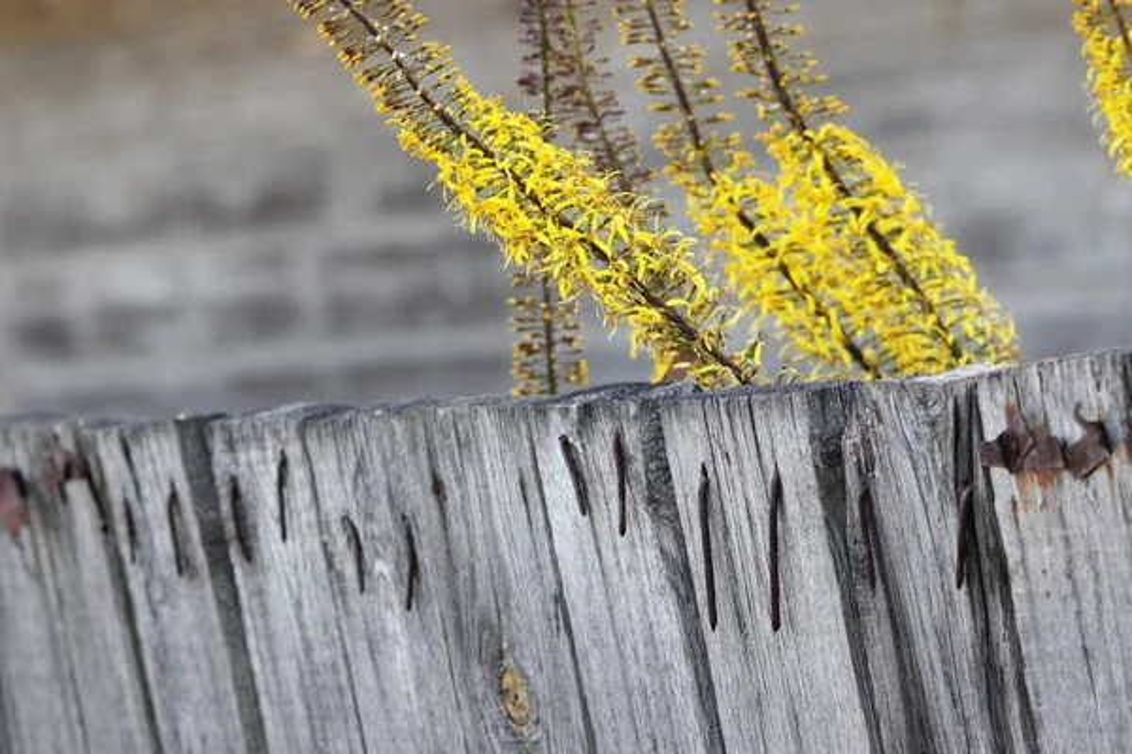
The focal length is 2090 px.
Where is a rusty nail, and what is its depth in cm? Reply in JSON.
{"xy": [866, 536], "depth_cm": 95.7}
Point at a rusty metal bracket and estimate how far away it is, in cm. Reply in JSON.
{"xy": [1021, 447], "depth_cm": 88.9}
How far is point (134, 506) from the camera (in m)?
1.346
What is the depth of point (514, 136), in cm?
102.0
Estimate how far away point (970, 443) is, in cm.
91.7
